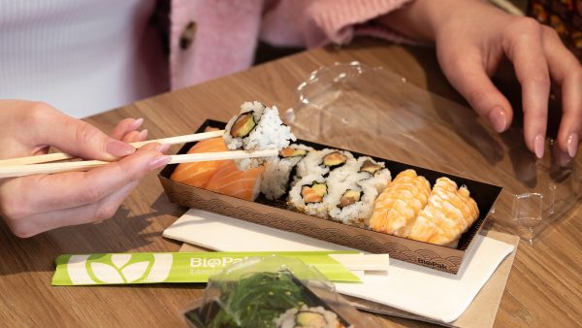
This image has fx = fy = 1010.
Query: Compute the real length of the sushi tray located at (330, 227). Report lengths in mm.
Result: 210
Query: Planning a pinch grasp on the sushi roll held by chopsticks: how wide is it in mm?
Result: 39
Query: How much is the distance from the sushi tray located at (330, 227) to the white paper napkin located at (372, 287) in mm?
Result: 49
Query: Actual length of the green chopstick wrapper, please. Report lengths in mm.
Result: 190
